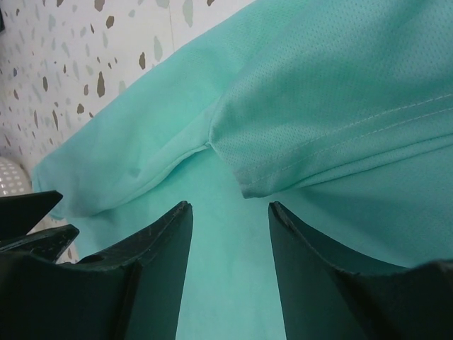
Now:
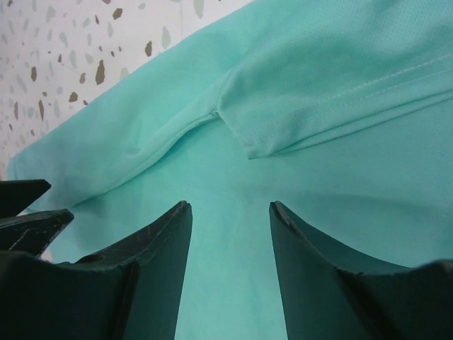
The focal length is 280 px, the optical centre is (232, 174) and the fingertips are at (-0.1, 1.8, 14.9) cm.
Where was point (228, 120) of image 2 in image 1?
[222, 153]
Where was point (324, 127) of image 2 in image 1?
[335, 162]
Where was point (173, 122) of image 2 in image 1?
[167, 149]
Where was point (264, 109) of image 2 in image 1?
[262, 141]
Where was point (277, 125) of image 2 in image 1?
[277, 160]
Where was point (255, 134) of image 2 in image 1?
[252, 171]
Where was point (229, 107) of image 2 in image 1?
[223, 138]
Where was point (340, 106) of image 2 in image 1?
[354, 138]
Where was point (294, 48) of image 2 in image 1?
[288, 75]
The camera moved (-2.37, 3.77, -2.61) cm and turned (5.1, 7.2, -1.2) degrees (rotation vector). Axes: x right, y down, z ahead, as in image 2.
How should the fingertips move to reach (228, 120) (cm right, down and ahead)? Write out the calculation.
In image 1: (222, 153)
Lens distortion: small
Without the rotation = (222, 153) rotated by (-5.1, -7.2, 1.2) degrees = (187, 177)
Parallax in y = 177 − 120 = 57 px
Pixels from centre = 177 − 174 = 3 px
Depth = (focal length × move down − pixels from centre × move ahead) ÷ parallax = (280 × 3.77 − 3 × (-2.61)) ÷ 57 = (1055.6 − (-7.83)) ÷ 57 = 1063.43 ÷ 57 = 18.7 cm
Right of the camera = (x − centre x) × depth ÷ focal length = (228 − 232) × 18.7 ÷ 280 = -0.3 cm
Down from the camera = (y − centre y) × depth ÷ focal length = (120 − 174) × 18.7 ÷ 280 = -3.6 cm
Offset = (right, down, depth) − fingertips = (-0.3, -3.6, 18.7) − (-0.1, 1.8, 14.9) = (-0.2, -5.4, 3.8) cm
Between the fingers? no
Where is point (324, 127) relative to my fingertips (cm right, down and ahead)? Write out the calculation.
In image 1: (335, 162)
Lens distortion: small
Without the rotation = (335, 162) rotated by (-5.1, -7.2, 1.2) degrees = (297, 189)
Parallax in y = 189 − 127 = 62 px
Pixels from centre = 189 − 174 = 15 px
Depth = (focal length × move down − pixels from centre × move ahead) ÷ parallax = (280 × 3.77 − 15 × (-2.61)) ÷ 62 = (1055.6 − (-39.15)) ÷ 62 = 1094.75 ÷ 62 = 17.7 cm
Right of the camera = (x − centre x) × depth ÷ focal length = (324 − 232) × 17.7 ÷ 280 = 5.8 cm
Down from the camera = (y − centre y) × depth ÷ focal length = (127 − 174) × 17.7 ÷ 280 = -3.0 cm
Offset = (right, down, depth) − fingertips = (5.8, -3.0, 17.7) − (-0.1, 1.8, 14.9) = (5.9, -4.8, 2.8) cm
Between the fingers? no
